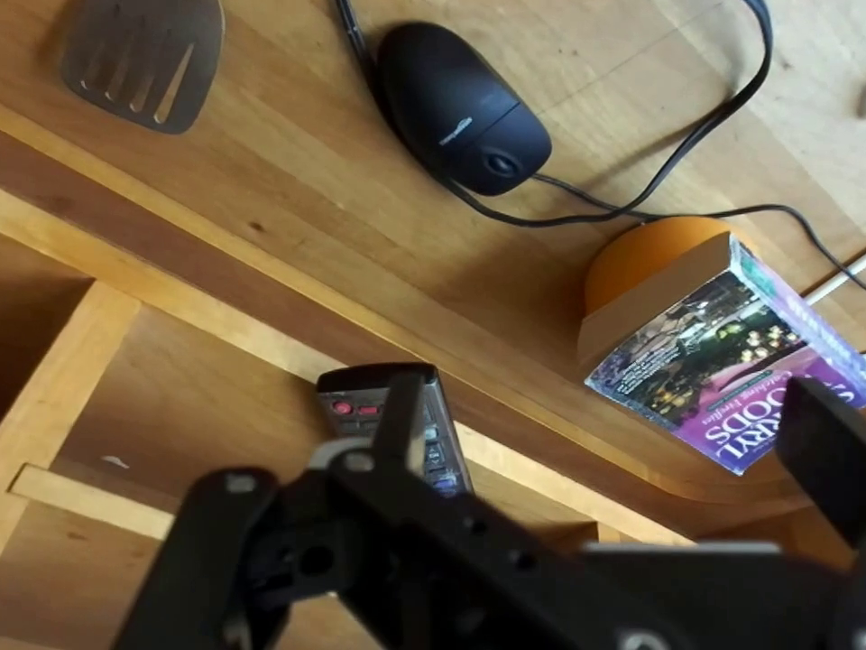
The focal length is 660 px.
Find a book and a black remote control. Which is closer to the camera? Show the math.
Book: pixel (695, 346), depth ≈ 38.2 cm
Black remote control: pixel (350, 386), depth ≈ 26.6 cm
Comparison: 26.6 < 38.2
Answer: black remote control
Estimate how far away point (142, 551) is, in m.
0.218
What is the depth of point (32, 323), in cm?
26.2
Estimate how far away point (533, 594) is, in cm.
7.7
